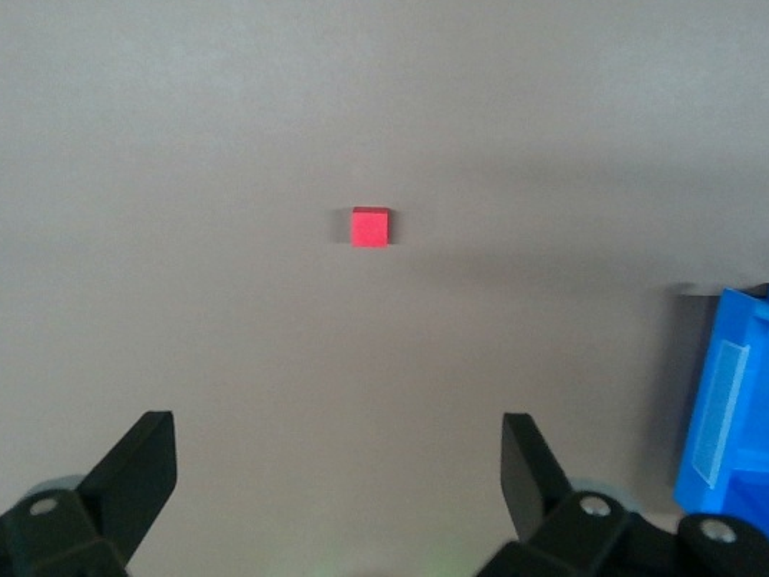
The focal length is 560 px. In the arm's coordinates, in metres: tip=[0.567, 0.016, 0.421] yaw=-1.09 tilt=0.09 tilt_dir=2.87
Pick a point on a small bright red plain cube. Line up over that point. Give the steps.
Small bright red plain cube: pixel (368, 221)
Where the gripper would land: (389, 236)
Error right in the image ≈ -0.019 m
Error up in the image ≈ 0.019 m
Image right, in the arm's axes = (cos(yaw), sin(yaw)) = (cos(-1.09), sin(-1.09)) = (0.462, -0.887)
Image up, in the arm's axes = (-sin(yaw), cos(yaw)) = (0.887, 0.462)
Move = error right · image right + error up · image up = -0.019 · (0.462, -0.887) + 0.019 · (0.887, 0.462) = (0.008, 0.026) m
Target = tip + move = (0.567, 0.016) + (0.008, 0.026) = (0.575, 0.042) m
Length of the move = √(0.008² + 0.026²) = 0.027 m
Lined up before moving (within 0.02 m)? 0.027 ≥ 0.02, so no
